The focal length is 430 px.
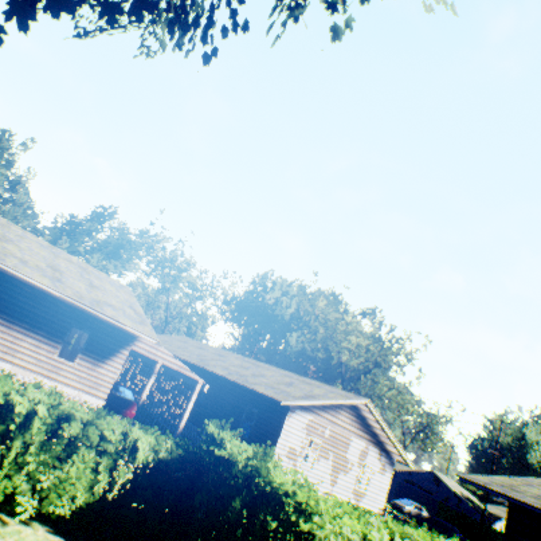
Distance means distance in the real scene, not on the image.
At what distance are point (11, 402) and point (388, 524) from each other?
13465mm

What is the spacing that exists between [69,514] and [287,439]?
15.8 m

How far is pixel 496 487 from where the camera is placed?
1357 centimetres

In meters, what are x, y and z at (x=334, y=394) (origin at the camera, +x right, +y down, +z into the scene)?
(3.40, 6.94, 26.62)

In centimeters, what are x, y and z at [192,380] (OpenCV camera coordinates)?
(-455, 596, 2426)

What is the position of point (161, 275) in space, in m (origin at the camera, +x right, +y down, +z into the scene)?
(-17.17, 0.58, 64.71)

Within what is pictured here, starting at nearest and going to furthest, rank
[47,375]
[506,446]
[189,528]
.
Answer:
[189,528] → [47,375] → [506,446]

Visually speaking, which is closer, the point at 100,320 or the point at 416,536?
the point at 416,536

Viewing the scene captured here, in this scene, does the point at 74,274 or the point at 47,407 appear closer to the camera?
the point at 47,407

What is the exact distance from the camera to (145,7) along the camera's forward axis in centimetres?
860

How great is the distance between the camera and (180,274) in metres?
63.4

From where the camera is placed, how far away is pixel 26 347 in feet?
56.5

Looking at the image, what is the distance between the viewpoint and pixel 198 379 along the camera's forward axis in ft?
75.3

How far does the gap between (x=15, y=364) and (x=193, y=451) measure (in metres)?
10.7

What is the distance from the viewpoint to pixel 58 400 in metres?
8.55

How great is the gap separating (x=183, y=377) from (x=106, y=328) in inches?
272

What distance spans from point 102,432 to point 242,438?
1672 cm

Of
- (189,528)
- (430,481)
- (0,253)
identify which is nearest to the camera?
(189,528)

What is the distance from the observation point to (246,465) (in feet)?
31.0

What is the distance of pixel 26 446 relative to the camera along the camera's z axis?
8383 millimetres

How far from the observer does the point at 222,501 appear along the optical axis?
9.84 m

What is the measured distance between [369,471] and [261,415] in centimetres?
821
